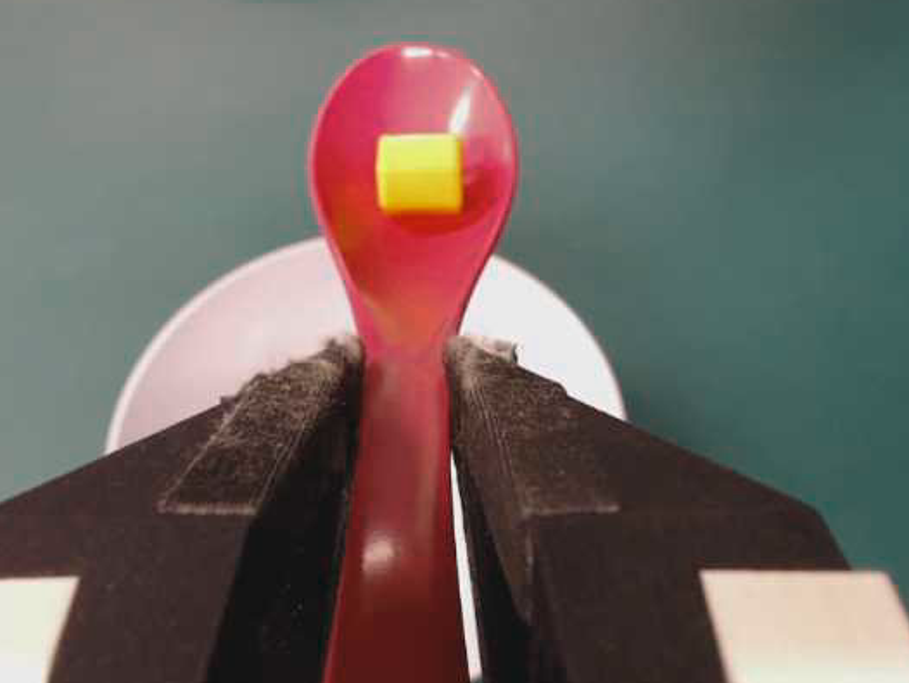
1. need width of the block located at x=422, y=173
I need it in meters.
The width across the block located at x=422, y=173 works out to 0.014 meters.
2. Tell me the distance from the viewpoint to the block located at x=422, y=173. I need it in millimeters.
The estimated depth of the block located at x=422, y=173 from the camera is 177 millimeters.
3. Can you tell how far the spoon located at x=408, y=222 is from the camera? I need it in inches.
In this image, the depth of the spoon located at x=408, y=222 is roughly 6.9 inches.
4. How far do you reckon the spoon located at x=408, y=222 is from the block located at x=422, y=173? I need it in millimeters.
Going straight from the spoon located at x=408, y=222 to the block located at x=422, y=173 covers 8 millimeters.
